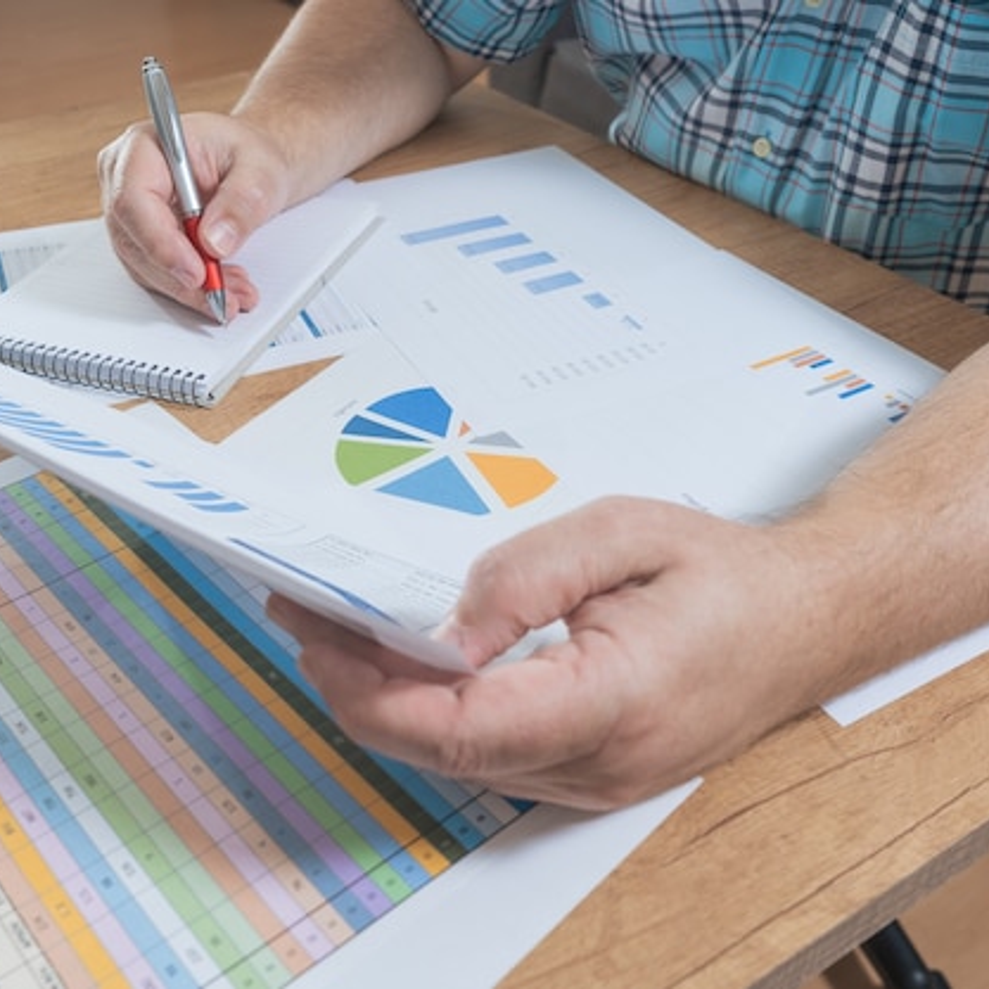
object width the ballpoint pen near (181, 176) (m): 0.01
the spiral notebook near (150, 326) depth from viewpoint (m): 0.72
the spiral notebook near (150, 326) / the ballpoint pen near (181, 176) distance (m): 0.07
